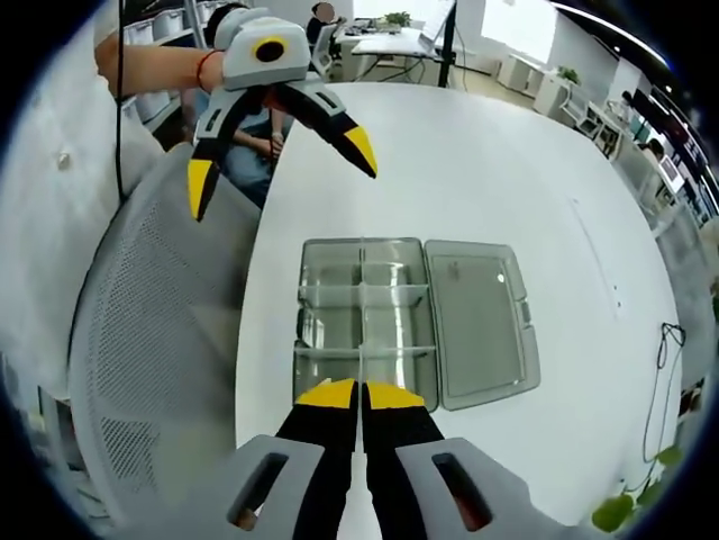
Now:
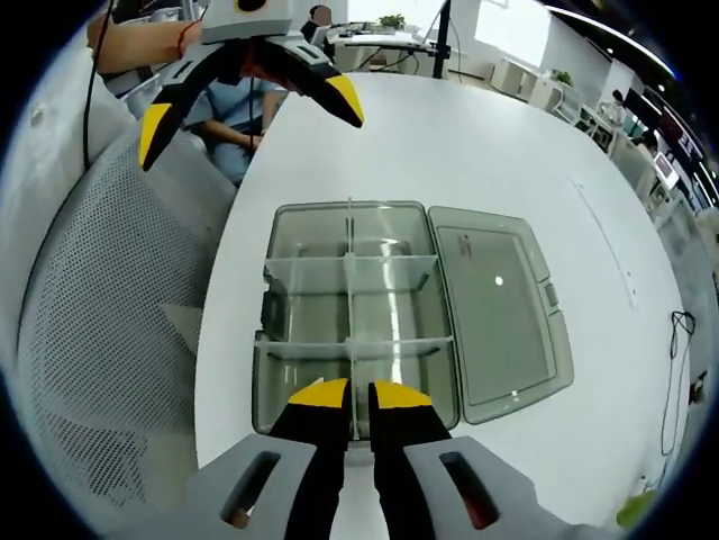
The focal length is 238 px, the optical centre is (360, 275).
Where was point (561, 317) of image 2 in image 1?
[532, 332]
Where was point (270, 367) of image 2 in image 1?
[302, 365]
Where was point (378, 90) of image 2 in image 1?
[385, 105]
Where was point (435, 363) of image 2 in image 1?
[424, 364]
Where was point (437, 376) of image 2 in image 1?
[425, 373]
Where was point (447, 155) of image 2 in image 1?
[448, 179]
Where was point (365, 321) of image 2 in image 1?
[374, 329]
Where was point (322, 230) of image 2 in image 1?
[340, 256]
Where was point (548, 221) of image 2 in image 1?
[537, 240]
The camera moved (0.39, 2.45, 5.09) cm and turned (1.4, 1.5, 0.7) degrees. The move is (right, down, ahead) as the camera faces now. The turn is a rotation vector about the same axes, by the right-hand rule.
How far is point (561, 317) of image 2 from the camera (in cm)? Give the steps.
Same point in image 1: (532, 332)
Lens distortion: too large to triangulate
Depth ≈ 14.5 cm
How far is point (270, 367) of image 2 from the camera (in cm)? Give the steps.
Same point in image 1: (302, 365)
Lens distortion: too large to triangulate
Depth ≈ 13.9 cm
